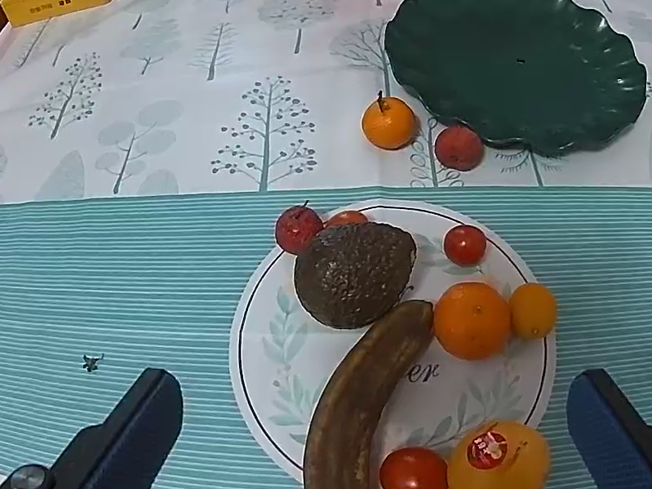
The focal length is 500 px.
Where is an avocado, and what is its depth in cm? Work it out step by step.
Location: (352, 271)
Endpoints: (294, 275), (410, 275)
Apparent size = 410 - 294 = 116 px
Real size: about 6.5 cm
Distance from the camera = focal length * real size / apparent size = 500 * 6.5 / 116 = 28.0 cm
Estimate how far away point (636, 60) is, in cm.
41.1
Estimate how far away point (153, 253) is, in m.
0.344
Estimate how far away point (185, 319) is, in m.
0.317
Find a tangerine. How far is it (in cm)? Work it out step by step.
Location: (470, 319)
Endpoints: (472, 282), (472, 360)
Apparent size = 360 - 282 = 78 px
Real size: about 4.5 cm
Distance from the camera = focal length * real size / apparent size = 500 * 4.5 / 78 = 28.8 cm
